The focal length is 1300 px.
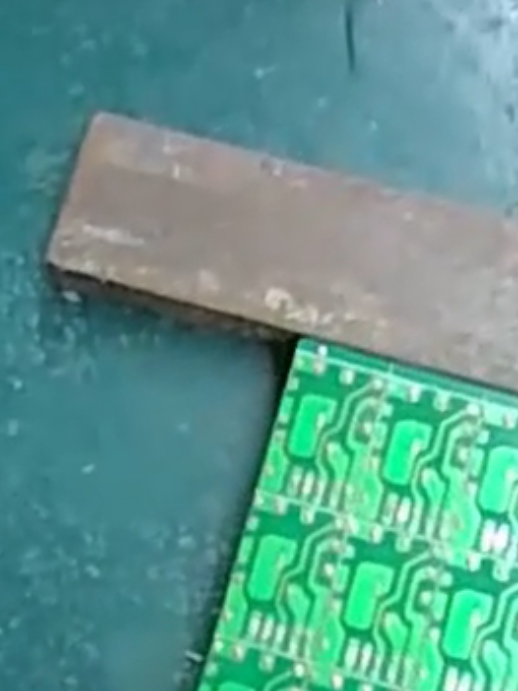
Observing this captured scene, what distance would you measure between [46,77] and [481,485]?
0.430 feet

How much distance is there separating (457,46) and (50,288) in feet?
0.34

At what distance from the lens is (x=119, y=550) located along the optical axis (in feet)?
0.85

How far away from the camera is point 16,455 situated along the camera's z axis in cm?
26.5

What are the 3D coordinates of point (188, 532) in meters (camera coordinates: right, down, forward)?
(-0.014, 0.038, 0.260)

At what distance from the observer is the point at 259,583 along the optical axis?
24.3 centimetres

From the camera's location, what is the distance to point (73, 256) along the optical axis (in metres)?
0.26

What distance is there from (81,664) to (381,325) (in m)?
0.09

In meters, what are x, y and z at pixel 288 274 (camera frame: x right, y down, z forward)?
(0.006, -0.014, 0.259)

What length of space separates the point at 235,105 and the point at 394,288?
2.36 inches

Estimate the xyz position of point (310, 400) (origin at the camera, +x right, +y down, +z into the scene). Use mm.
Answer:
(10, 11, 253)

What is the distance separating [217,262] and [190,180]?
1.9 centimetres

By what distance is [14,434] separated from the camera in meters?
0.27

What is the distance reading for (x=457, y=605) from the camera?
242 mm

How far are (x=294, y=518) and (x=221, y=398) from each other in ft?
0.11

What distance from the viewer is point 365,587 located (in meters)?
0.24

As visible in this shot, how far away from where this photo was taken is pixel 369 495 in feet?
0.81

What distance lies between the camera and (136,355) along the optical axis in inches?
10.72
